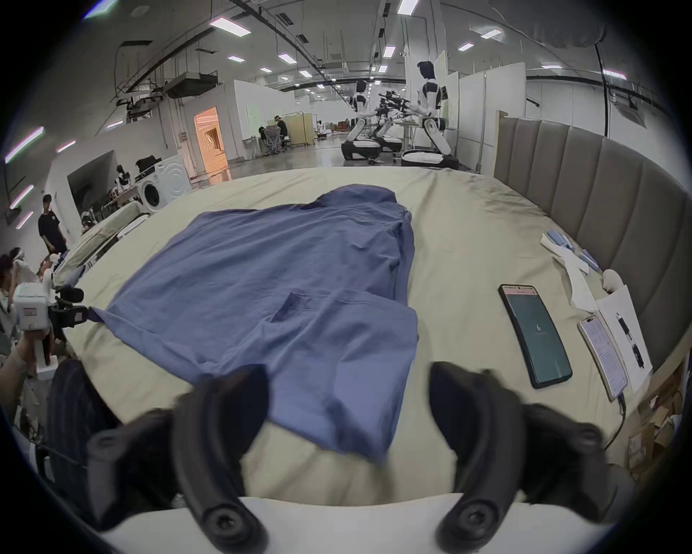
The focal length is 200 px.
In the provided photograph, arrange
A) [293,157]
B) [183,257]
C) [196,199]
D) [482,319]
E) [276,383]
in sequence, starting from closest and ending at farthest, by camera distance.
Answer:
[276,383], [482,319], [183,257], [196,199], [293,157]

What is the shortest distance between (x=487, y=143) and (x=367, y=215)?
10.707ft

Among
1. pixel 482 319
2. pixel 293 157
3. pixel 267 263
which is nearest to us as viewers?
pixel 482 319

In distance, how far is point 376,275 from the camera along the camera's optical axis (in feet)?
0.88

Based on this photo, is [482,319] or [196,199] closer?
[482,319]

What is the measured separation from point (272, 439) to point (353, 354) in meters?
0.11

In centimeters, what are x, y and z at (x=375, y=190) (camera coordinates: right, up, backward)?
(7.5, 22.2, -49.2)

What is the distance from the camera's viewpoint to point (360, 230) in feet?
1.22

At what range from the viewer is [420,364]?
187 mm

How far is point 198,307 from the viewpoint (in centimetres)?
25.4

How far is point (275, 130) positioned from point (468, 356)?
24.645ft

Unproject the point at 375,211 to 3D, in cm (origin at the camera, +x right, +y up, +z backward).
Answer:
(6.4, 14.4, -43.6)

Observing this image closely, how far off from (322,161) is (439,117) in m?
2.73

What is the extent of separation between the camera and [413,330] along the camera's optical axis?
8.08 inches

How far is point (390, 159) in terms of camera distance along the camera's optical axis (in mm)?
3538

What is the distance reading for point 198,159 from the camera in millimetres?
5526

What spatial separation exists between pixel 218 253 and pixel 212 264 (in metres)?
0.04

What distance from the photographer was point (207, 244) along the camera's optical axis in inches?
15.56

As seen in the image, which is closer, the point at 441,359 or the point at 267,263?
the point at 441,359

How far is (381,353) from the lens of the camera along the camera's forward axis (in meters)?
0.19

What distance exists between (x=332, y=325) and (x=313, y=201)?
432 millimetres

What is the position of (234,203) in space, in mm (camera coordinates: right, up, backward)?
(-387, 255, -618)

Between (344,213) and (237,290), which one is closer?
(237,290)
